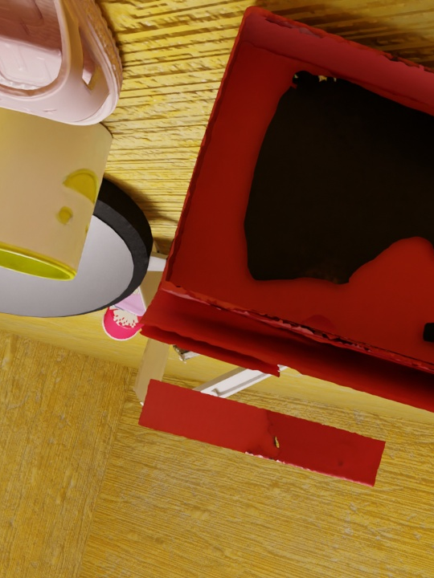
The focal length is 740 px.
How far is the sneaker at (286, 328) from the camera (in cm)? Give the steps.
Edge pixels: (216, 311), (371, 351)
Actual size parallel to the image plane ≈ 19.7 cm
Apparent size = √((371 − 216)² + (351 − 311)²) = 160 px
Distance = focal length × actual size ÷ apparent size = 740 × 19.7 ÷ 160 = 91.1 cm
